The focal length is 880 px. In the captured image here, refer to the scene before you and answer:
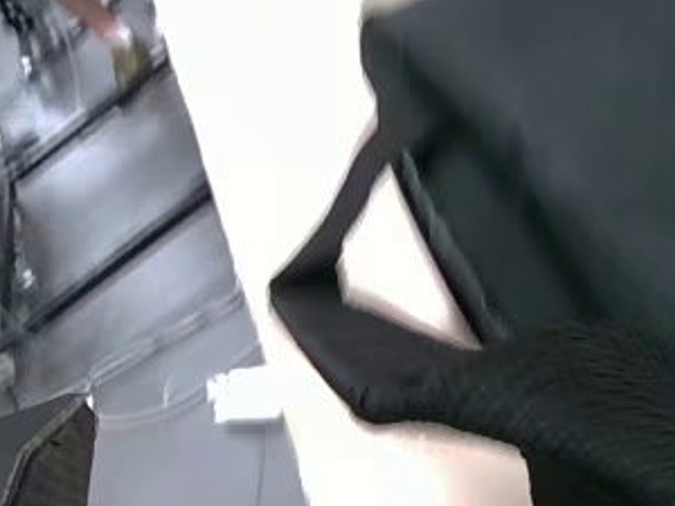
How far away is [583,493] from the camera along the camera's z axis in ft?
0.265

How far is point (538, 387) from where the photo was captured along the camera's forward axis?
0.085 meters

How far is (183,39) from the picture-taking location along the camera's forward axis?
524mm

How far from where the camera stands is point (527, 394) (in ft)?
0.277

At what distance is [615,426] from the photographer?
0.078 metres

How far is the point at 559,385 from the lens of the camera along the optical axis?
85mm

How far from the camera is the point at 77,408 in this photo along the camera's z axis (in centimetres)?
9.3
